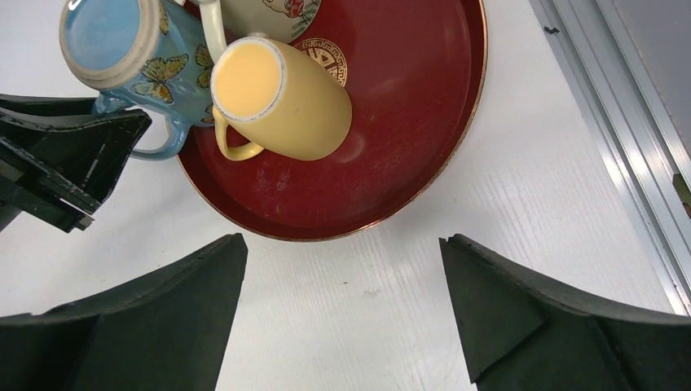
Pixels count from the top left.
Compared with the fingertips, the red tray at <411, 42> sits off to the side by 2 in to the right.
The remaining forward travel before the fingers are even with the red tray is 8 in.
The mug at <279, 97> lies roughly 5 in from the fingertips.
